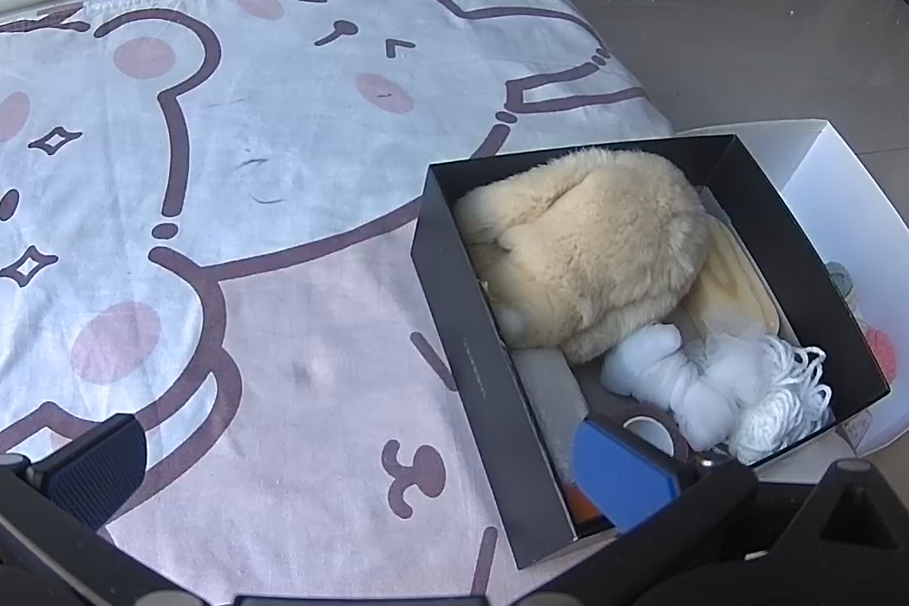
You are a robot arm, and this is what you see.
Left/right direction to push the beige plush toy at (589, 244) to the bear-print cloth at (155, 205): left.
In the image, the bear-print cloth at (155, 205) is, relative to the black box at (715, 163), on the left.
